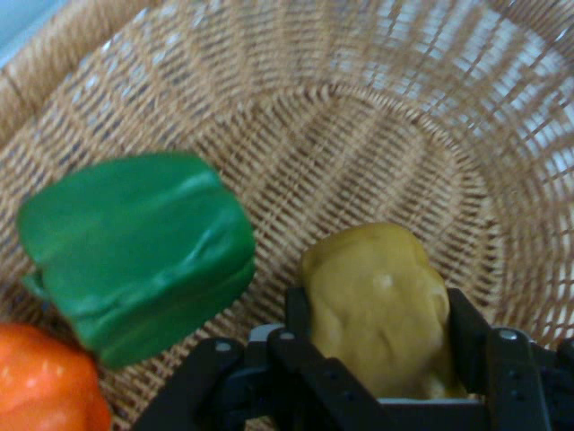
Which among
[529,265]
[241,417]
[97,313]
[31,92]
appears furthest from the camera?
[529,265]

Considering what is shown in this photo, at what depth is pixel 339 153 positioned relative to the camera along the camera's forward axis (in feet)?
0.91

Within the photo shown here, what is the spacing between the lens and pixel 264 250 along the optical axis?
25.8cm

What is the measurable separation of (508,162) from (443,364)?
0.472 ft

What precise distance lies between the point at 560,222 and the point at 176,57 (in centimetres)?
19.3

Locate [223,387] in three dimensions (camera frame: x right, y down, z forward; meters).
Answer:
(-0.014, 0.039, 0.124)

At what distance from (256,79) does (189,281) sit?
0.425 ft

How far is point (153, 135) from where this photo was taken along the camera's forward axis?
0.27 m

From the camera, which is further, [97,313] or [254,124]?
[254,124]

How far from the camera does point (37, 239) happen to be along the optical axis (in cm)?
19.2

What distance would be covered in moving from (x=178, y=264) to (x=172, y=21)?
0.12m

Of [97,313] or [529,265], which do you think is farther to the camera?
[529,265]

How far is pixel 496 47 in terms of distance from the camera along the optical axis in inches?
10.09

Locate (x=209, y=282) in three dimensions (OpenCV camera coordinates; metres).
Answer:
(-0.030, 0.026, 0.210)

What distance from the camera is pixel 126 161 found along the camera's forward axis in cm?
21.0

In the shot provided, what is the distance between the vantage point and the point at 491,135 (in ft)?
0.88

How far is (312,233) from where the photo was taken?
261 millimetres
